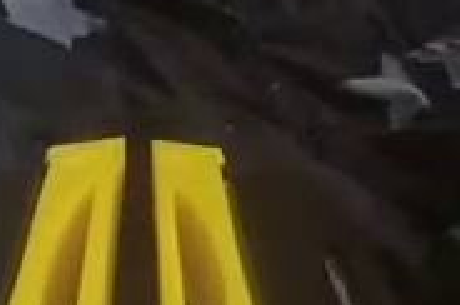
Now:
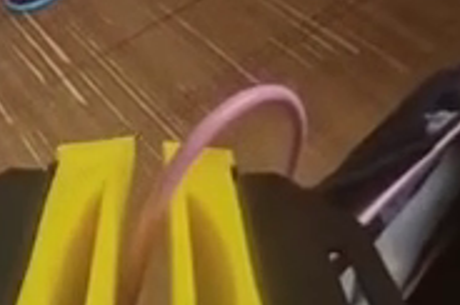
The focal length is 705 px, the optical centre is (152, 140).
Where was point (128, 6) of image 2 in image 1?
out of view
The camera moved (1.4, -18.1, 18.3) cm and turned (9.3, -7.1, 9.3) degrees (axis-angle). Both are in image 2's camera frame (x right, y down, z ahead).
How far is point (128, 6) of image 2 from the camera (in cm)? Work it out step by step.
Same point in image 1: out of view, so can't triangulate
Depth ~ 64.8 cm
